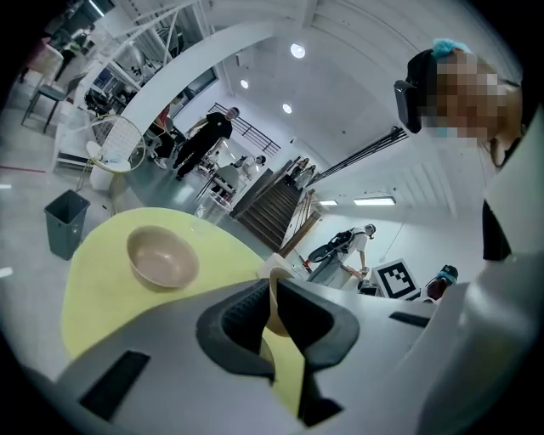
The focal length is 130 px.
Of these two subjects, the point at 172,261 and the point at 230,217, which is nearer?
the point at 172,261

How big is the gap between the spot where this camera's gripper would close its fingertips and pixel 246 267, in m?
0.338

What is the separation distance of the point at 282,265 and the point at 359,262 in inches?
105.91

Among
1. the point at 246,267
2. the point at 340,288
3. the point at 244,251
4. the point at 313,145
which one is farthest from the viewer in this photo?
the point at 313,145

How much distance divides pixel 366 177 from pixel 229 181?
276.5 centimetres

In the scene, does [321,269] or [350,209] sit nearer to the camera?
[321,269]

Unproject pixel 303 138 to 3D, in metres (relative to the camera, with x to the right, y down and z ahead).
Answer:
(1.825, -4.488, 6.598)

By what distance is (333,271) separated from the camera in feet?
6.640

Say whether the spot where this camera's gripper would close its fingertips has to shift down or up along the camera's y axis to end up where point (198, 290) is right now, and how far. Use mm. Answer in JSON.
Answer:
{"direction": "down", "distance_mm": 84}

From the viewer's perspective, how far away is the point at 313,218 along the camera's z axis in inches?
104.71

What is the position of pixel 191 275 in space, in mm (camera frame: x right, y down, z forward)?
(-125, 92, 170)

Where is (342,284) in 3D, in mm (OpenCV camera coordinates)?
(1286, 1225, 2003)

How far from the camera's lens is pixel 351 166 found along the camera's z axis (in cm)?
266.8

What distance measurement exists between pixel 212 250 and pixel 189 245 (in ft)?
0.470

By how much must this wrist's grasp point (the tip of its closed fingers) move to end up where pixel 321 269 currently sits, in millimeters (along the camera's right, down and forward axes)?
(852, 864, 1940)

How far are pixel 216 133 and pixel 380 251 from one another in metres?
3.817

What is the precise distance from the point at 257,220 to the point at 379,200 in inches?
106.18

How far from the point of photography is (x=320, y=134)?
220.27 inches

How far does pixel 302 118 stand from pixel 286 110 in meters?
0.856

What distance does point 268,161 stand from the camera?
8.474 feet

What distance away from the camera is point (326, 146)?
19.538 ft

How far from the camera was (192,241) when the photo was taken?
0.308m

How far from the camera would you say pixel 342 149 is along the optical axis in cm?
545.7

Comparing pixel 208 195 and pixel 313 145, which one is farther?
pixel 313 145

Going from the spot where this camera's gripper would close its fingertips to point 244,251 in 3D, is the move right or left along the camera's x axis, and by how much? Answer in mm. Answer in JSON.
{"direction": "left", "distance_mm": 119}

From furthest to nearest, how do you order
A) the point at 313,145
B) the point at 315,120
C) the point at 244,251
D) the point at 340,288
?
1. the point at 313,145
2. the point at 315,120
3. the point at 340,288
4. the point at 244,251

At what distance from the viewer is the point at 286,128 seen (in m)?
6.325
